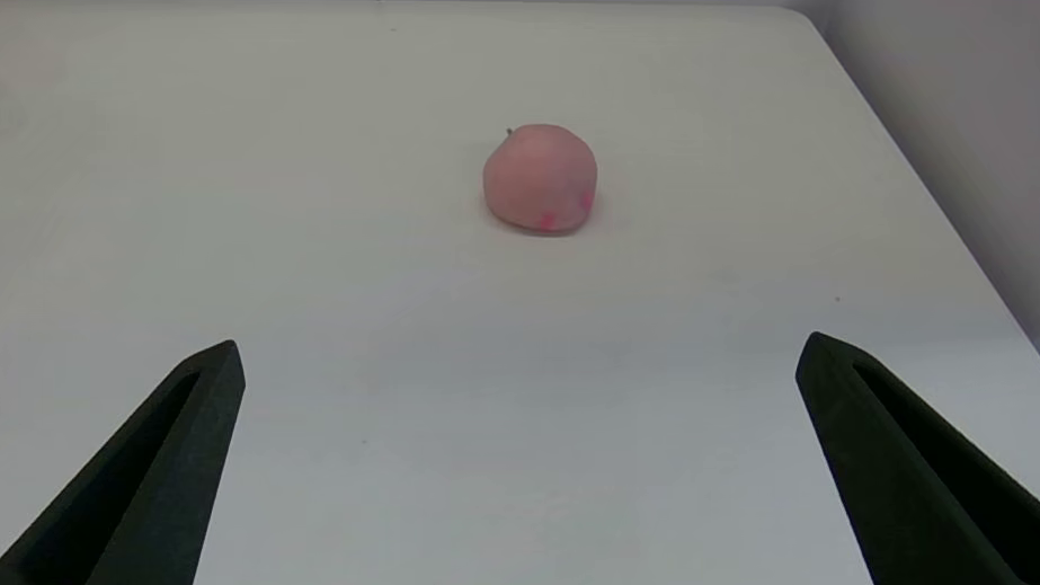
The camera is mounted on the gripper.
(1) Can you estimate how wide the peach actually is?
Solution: Approximately 64mm.
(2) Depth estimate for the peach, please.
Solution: Approximately 396mm.
